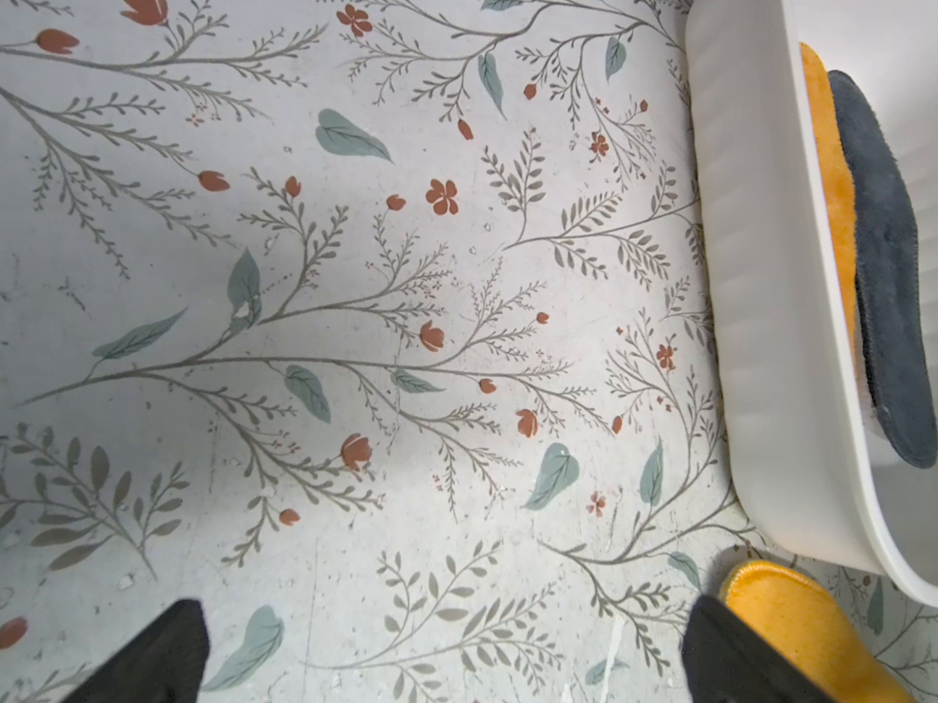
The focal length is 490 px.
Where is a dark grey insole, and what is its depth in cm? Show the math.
Pixel: (885, 231)
Edges: (866, 101), (911, 464)
Apparent size = √((911 - 866)² + (464 - 101)²) = 366 px
Actual size ≈ 24.0 cm
Distance = focal length · actual size / apparent size = 490 · 24.0 / 366 = 32.1 cm
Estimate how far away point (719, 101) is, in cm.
27.9
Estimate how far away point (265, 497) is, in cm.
16.5
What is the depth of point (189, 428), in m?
0.159
